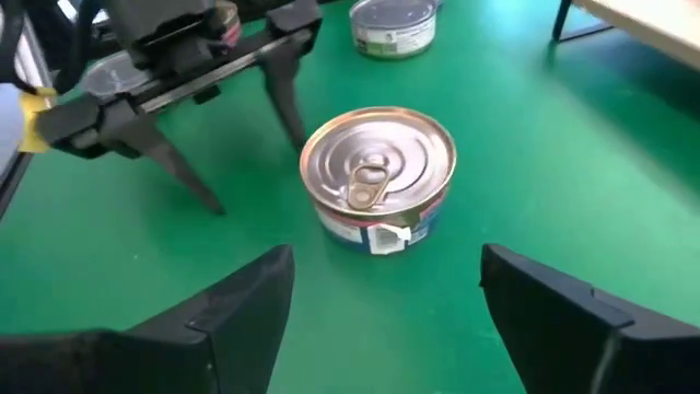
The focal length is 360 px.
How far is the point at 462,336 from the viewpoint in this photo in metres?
0.171

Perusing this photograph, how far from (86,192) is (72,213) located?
0.022 m

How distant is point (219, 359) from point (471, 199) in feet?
0.632

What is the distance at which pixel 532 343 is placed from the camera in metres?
0.080

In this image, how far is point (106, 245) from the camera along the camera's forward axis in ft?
0.771

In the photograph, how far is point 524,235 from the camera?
0.203 m

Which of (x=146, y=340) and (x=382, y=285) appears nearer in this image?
(x=146, y=340)

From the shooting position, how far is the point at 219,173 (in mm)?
270

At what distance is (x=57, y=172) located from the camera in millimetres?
296

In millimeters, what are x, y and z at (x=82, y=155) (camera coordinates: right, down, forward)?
(-162, -25, 210)

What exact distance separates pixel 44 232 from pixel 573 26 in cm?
49.6

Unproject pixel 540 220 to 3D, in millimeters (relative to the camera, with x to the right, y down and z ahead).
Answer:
(111, 13, 209)

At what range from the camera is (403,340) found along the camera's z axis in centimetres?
17.3

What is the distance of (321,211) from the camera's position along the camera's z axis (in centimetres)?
19.1

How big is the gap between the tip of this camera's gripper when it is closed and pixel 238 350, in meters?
0.053

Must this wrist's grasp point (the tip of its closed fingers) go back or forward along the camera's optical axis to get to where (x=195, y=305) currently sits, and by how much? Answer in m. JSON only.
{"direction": "back", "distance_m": 0.042}

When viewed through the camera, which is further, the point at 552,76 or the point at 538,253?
the point at 552,76

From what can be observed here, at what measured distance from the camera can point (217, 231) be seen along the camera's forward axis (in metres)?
0.232

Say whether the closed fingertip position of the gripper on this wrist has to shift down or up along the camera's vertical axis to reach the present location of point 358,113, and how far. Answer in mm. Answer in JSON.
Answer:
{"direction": "up", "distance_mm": 69}

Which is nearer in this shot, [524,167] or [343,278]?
[343,278]

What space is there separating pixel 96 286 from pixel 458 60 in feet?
1.115

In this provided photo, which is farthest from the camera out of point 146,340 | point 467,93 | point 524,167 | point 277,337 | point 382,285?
point 467,93

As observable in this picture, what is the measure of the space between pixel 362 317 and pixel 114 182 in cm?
22.9

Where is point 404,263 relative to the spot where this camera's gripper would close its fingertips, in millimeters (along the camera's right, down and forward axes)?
(18, 18, 92)

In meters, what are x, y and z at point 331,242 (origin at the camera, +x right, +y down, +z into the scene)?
(-0.013, 0.027, 0.216)

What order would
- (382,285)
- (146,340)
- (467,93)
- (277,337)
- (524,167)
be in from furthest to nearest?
(467,93) > (524,167) > (382,285) > (277,337) > (146,340)

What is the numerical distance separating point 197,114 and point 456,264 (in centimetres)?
26.8
